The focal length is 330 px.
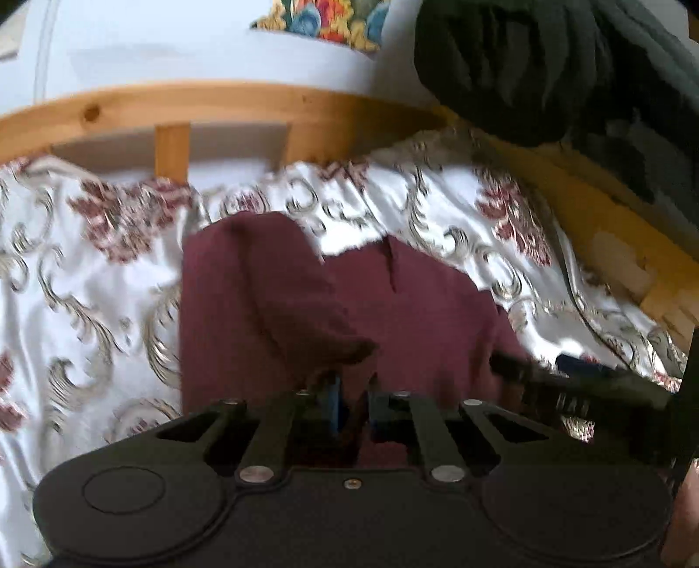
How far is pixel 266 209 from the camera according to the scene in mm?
366

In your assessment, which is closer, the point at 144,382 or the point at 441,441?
the point at 441,441

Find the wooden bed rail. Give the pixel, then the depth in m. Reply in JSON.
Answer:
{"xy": [227, 104], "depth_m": 0.333}

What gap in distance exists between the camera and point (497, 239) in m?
0.377

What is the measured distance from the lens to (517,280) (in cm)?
35.6

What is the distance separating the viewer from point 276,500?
5.2 cm

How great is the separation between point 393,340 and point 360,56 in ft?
1.584

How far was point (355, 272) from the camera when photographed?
0.306 m

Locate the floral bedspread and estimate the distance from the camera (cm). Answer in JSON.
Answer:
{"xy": [88, 306], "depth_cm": 21.9}

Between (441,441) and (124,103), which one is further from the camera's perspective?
(124,103)

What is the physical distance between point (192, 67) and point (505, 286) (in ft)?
1.630

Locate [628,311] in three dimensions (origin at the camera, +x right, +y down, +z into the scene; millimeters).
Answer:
(435, 18, 382)

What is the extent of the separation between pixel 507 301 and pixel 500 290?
0.016m

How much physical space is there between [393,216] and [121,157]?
0.356 m

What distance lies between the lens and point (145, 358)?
0.695 ft

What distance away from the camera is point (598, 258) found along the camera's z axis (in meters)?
0.441

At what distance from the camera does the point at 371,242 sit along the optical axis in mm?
338

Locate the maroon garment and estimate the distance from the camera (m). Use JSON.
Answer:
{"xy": [419, 306], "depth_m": 0.306}

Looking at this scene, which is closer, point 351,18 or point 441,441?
point 441,441

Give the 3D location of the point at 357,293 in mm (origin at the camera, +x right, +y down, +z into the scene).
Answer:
(4, -6, 293)
